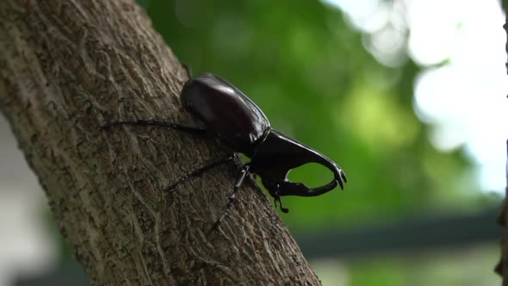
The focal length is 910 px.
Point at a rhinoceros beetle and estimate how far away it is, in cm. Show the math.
Position in the image: (246, 139)
Endpoints: (181, 98), (343, 188)
Apparent size = sqrt((343 - 181)**2 + (188 - 98)**2) = 185 px
Real size ~ 5.8 cm
Distance from the camera = focal length * real size / apparent size = 910 * 5.8 / 185 = 28.5 cm
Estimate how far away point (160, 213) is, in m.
0.244
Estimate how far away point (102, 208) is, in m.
0.251
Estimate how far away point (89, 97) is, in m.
0.264
